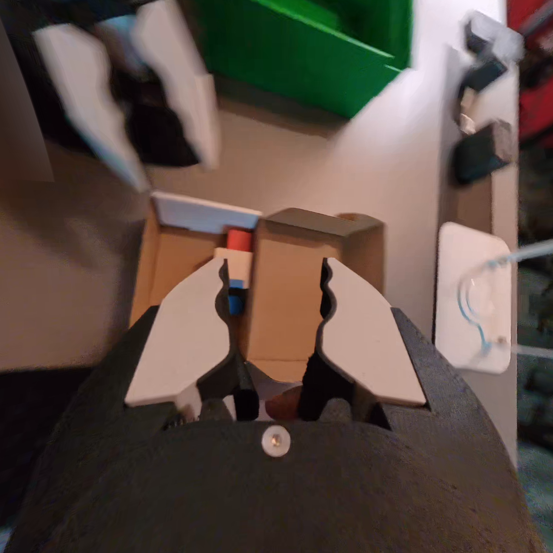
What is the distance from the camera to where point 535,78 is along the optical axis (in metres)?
1.557

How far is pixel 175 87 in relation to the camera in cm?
14.8

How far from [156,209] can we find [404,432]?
0.856 ft

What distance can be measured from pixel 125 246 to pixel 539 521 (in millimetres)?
2456

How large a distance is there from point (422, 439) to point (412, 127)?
19.40 inches

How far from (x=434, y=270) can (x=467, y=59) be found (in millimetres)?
433

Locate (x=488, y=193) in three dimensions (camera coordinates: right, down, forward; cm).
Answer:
(39.0, -15.3, 44.2)

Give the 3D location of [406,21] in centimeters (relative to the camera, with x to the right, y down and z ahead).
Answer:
(15.7, -30.6, 28.8)

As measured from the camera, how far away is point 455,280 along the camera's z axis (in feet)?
1.284

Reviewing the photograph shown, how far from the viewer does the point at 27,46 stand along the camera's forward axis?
132mm

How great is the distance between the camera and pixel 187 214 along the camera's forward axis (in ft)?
0.822

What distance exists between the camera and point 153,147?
0.264 meters

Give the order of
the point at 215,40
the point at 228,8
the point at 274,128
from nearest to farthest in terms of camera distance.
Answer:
the point at 228,8, the point at 215,40, the point at 274,128

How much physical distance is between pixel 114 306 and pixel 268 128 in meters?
0.290

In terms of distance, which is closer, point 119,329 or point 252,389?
point 119,329

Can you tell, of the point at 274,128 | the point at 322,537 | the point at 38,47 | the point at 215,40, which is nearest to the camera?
the point at 322,537

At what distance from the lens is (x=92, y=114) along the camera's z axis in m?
0.144

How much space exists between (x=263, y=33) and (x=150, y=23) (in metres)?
0.171

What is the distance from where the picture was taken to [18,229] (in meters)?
0.234

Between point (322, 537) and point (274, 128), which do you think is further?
point (274, 128)

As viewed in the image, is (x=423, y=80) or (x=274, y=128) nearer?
(x=274, y=128)

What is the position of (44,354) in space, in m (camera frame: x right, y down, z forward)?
(-0.223, 0.074, 0.230)

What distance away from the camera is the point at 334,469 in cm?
4.6
